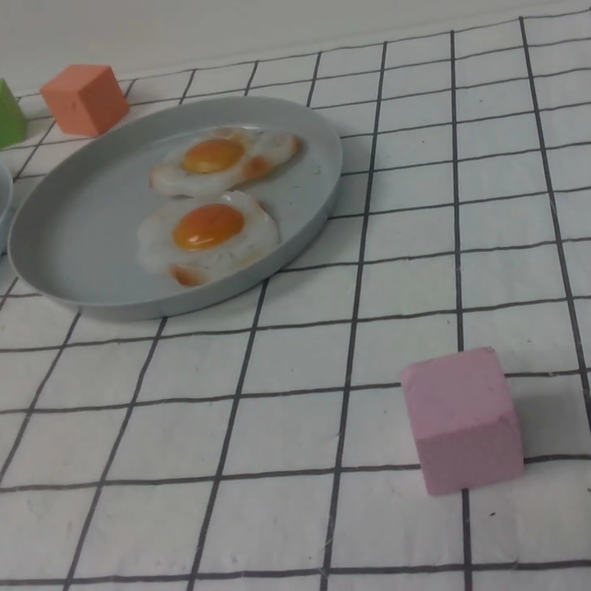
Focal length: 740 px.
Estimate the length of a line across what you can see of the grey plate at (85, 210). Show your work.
Physical size ≈ 18.4 cm
Edges: (19, 274), (340, 146)
Apparent size = √((340 − 19)² + (274 − 146)²) = 346 px
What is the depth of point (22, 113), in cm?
53.7
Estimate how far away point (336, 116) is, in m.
0.48
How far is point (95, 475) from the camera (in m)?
0.30
